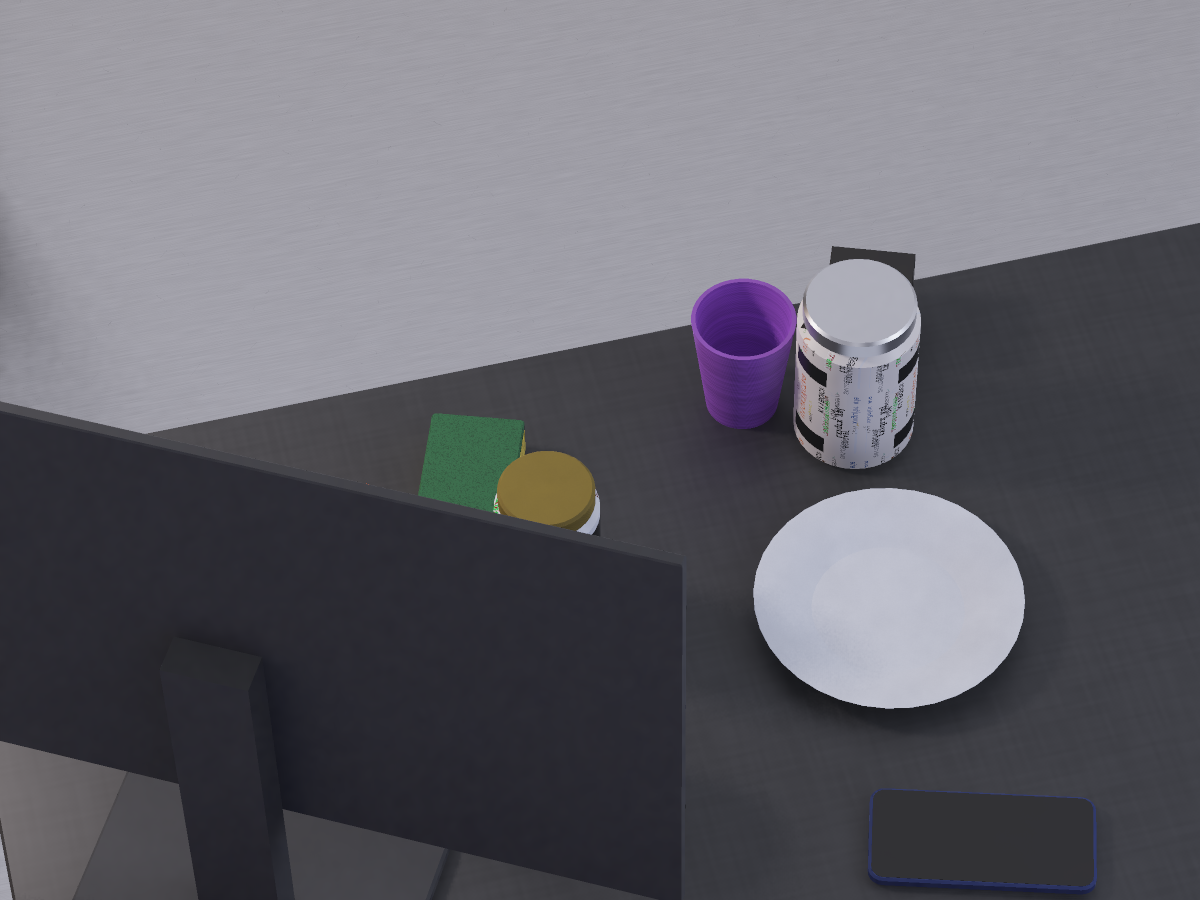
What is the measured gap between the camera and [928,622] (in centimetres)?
280.1

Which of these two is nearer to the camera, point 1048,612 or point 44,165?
point 1048,612

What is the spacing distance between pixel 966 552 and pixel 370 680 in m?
0.545

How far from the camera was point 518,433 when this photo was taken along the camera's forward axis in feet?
9.417

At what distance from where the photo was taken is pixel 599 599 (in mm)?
2312

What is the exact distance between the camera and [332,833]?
269.8 centimetres

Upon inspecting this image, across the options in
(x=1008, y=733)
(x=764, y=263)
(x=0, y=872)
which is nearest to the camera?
(x=1008, y=733)

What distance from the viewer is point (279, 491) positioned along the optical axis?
7.608ft

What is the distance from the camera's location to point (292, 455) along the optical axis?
114.17 inches

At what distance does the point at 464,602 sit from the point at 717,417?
58.8 cm

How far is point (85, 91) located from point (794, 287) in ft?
2.505

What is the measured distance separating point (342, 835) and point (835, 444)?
17.50 inches

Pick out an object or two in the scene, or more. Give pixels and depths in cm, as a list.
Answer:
- plate (889,598): 281.4 cm
- phone (982,841): 269.0 cm

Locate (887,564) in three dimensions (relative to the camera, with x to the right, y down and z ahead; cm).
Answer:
(19.5, 7.8, 283.1)

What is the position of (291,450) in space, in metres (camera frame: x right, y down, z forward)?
(-0.214, 0.000, 2.903)

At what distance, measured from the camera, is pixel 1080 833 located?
106.02 inches

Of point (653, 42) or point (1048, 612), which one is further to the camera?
point (653, 42)

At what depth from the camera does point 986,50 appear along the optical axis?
4282 millimetres
